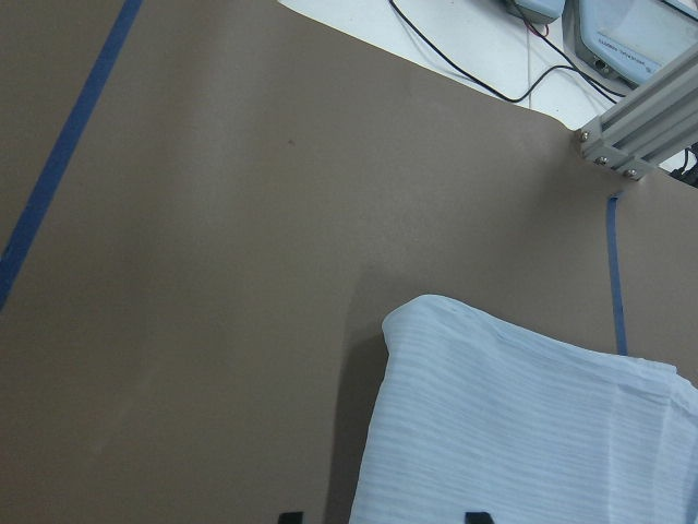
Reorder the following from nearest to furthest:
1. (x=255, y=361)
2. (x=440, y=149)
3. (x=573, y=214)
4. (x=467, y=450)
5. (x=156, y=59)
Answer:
(x=255, y=361), (x=467, y=450), (x=156, y=59), (x=440, y=149), (x=573, y=214)

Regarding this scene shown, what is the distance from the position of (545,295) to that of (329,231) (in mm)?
170

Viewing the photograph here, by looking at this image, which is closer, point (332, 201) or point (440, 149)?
point (332, 201)

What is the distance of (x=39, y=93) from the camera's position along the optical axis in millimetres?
285

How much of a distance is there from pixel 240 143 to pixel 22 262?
140mm

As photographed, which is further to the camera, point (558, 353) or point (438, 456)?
point (558, 353)

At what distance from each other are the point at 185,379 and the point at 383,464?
11.6 cm

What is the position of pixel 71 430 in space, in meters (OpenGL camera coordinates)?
(-0.128, -0.076, -0.232)

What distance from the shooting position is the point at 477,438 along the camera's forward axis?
30.7 centimetres

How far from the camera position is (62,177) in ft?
0.895

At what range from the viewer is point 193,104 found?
320 mm

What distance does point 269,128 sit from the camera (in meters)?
0.335

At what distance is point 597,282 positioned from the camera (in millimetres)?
397

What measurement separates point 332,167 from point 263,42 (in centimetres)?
10.6

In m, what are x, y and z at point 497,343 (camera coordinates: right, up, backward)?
(0.099, -0.052, -0.339)

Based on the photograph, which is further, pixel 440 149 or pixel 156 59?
pixel 440 149

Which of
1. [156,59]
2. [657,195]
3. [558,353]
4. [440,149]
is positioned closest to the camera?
[156,59]

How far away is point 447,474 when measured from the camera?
28.9cm

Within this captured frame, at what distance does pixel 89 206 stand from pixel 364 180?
0.171 metres

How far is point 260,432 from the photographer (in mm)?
263

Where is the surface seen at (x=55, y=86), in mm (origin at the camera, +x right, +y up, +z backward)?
(-169, 102, -290)

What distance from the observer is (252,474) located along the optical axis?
254mm

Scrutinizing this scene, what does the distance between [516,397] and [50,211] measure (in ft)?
0.968
